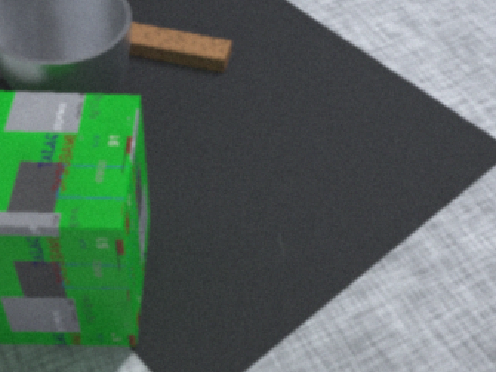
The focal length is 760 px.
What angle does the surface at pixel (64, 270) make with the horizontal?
around 90 deg
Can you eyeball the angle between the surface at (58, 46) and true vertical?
around 18 deg
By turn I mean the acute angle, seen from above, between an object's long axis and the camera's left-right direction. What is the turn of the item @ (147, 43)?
around 13 deg
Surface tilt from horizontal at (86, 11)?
around 80 deg
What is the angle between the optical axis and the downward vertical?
around 41 deg
